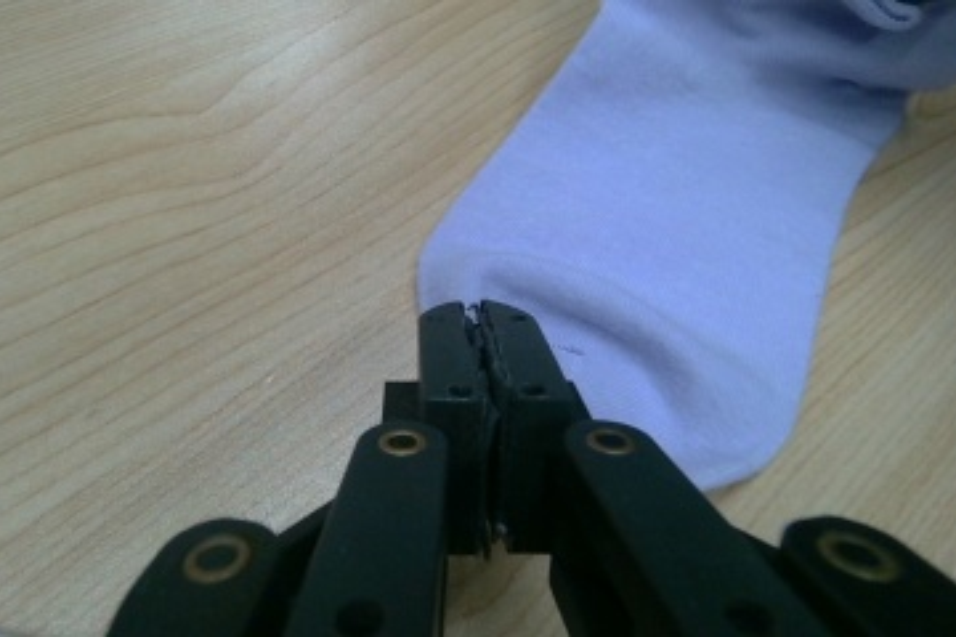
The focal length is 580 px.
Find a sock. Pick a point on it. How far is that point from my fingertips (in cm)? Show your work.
Where the fingertips would meet: pixel (461, 357), depth ≈ 11.4 cm
Sock: pixel (643, 218), depth ≈ 12.5 cm
Ahead = object depth − fingertip depth = 12.5 − 11.4 = 1.1 cm
Right of the fingertips ≈ 4.1 cm
Down from the fingertips ≈ -2.9 cm
Total distance = √(ahead² + right² + down²) = √(1.1² + 4.1² + (-2.9)²) = 5.1 cm
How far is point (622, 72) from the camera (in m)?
0.150
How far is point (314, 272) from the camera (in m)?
0.126
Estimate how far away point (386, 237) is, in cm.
13.2
